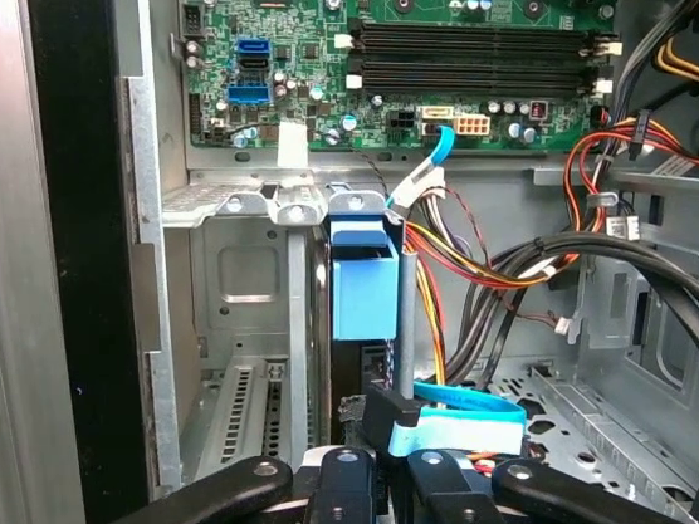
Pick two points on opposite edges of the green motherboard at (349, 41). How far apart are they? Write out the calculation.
Actual size ≈ 23.1 cm
Edges: (182, 41), (602, 41)
Size in the image = 602 − 182 = 420 px
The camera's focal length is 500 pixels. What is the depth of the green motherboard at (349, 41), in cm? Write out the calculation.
Depth = focal length × actual size ÷ size in the image = 500 × 23.1 ÷ 420 = 27.5 cm
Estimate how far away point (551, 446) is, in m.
0.258
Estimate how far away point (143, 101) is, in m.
0.130
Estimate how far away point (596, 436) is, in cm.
25.7
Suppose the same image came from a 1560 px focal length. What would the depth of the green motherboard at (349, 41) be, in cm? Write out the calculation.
Depth = focal length × actual size ÷ size in the image = 1560 × 23.1 ÷ 420 = 85.8 cm
